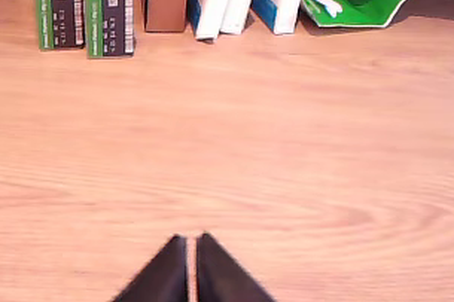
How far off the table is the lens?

21.5 cm

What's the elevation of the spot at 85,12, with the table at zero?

3.3 cm

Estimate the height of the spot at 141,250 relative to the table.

0.0 cm

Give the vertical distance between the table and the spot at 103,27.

2.4 cm

